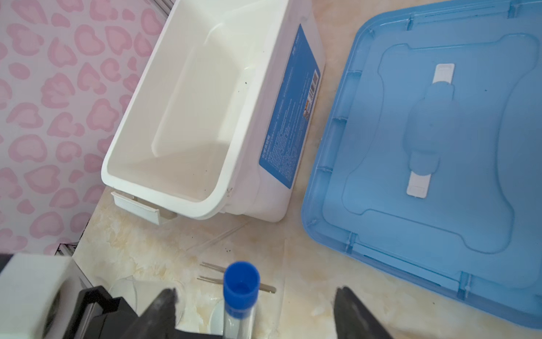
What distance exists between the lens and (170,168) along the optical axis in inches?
15.74

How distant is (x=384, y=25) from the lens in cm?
38.2

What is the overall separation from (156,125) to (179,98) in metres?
0.058

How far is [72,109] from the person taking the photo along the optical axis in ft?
2.018

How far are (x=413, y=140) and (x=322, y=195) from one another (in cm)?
12.6

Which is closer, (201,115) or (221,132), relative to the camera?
(201,115)

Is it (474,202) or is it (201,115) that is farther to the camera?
(201,115)

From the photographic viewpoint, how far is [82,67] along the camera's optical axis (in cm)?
61.3

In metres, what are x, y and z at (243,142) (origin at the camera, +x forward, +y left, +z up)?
(0.216, 0.025, 0.023)

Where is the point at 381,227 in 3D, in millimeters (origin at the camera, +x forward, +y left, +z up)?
(295, -125, -61)

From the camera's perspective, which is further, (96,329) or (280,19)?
(280,19)

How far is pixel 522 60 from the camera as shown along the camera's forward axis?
0.936 ft

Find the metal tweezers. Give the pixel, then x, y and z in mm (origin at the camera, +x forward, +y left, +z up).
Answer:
[213, 280], at (383, 91, -162)

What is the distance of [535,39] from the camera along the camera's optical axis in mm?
286

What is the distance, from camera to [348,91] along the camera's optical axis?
374 millimetres

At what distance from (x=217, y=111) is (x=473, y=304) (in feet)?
1.401

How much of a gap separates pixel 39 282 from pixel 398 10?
464 millimetres

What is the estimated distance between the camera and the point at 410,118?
320 mm
